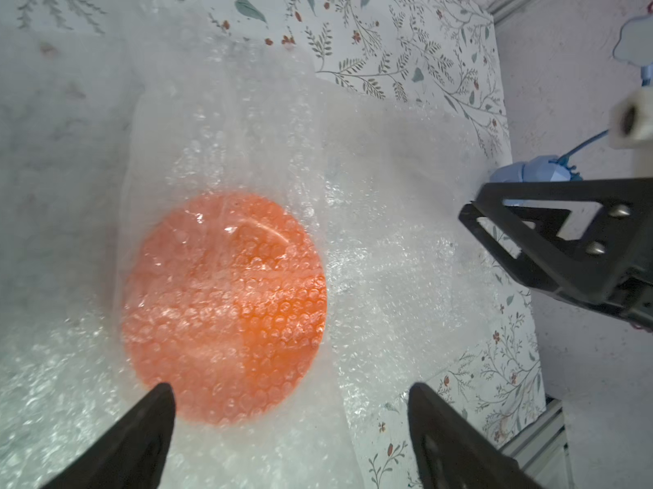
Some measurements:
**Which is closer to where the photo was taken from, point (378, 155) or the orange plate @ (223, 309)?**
The orange plate @ (223, 309) is closest.

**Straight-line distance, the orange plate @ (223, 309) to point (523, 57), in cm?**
Best guess: 74.8 centimeters.

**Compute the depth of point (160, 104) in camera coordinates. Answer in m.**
It's about 0.188 meters away.

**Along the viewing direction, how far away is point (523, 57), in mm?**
Somewhere near 605 millimeters.

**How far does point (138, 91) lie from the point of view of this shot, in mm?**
Somewhere near 181 millimeters.

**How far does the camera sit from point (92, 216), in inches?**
The depth is 6.3 inches.

